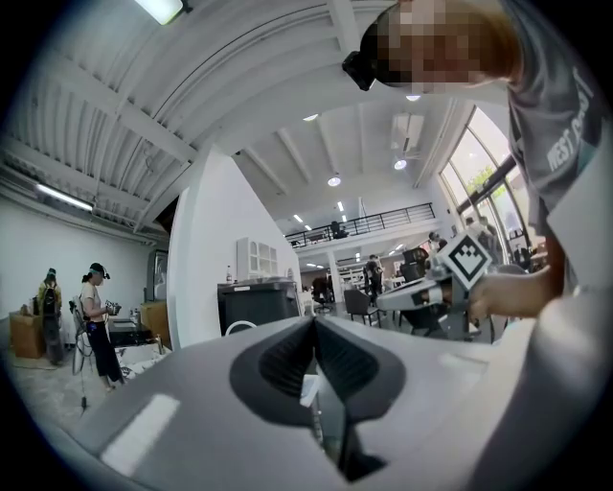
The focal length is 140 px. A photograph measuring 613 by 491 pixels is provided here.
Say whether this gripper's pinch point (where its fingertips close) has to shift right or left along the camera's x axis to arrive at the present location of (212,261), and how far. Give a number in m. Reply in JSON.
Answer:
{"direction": "left", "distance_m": 0.756}

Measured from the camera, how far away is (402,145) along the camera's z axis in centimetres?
378.9

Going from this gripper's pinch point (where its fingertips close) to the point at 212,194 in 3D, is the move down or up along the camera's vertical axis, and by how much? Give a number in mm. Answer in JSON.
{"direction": "up", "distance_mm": 495}

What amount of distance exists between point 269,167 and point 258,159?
762mm

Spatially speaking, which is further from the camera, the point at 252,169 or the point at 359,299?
the point at 252,169

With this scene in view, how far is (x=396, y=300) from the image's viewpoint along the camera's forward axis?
0.676 ft

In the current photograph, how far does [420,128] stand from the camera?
3.343m

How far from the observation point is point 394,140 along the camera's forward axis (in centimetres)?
407.0

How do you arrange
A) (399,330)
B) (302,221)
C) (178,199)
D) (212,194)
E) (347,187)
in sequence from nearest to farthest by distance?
(212,194)
(178,199)
(399,330)
(347,187)
(302,221)

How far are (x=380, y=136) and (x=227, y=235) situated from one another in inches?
246.53

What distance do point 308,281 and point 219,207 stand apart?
6271 mm

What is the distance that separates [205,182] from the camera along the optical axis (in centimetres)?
100.8

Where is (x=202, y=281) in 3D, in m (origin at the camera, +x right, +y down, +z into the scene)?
(-0.756, 0.257, 0.871)

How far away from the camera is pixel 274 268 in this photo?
3122mm

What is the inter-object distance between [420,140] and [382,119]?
1750 millimetres

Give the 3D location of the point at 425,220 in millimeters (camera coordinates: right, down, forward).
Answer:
(5188, -1121, 5401)

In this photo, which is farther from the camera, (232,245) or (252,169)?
(252,169)

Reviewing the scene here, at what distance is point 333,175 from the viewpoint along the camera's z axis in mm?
6560

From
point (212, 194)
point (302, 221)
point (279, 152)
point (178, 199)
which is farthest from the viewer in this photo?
point (302, 221)

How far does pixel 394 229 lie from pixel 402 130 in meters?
3.886

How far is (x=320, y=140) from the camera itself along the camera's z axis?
5023 mm

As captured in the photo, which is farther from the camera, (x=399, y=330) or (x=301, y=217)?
(x=301, y=217)

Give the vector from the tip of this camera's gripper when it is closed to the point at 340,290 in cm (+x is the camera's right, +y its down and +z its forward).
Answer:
(134.5, 191.5, 598.1)

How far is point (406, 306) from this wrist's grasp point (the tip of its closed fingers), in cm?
17.2

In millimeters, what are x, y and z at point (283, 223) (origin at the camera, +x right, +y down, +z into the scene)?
(-1365, -1095, 7325)

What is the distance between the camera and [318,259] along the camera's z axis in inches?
268.49

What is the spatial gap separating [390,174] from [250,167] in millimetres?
6501
